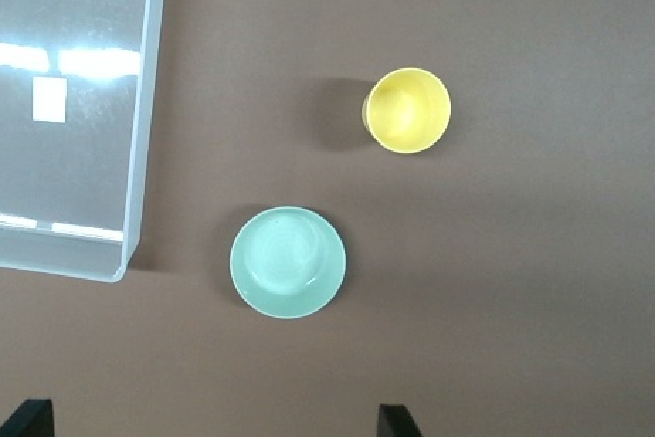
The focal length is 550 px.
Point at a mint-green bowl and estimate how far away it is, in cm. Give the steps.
Pixel: (288, 261)
Opposite edges: (228, 262), (346, 262)
Size in pixels = 346 - 228 = 118 px
Actual size ≈ 12.6 cm
Distance from the camera = focal length × actual size / size in pixels = 550 × 12.6 / 118 = 58.7 cm
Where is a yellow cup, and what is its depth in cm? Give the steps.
Pixel: (406, 112)
Opposite edges: (377, 141), (439, 79)
Size in pixels = √((439 - 377)² + (141 - 79)²) = 88 px
Actual size ≈ 8.5 cm
Distance from the camera = focal length × actual size / size in pixels = 550 × 8.5 / 88 = 53.1 cm
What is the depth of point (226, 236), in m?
0.608
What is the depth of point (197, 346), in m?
0.631
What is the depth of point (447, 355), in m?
0.627
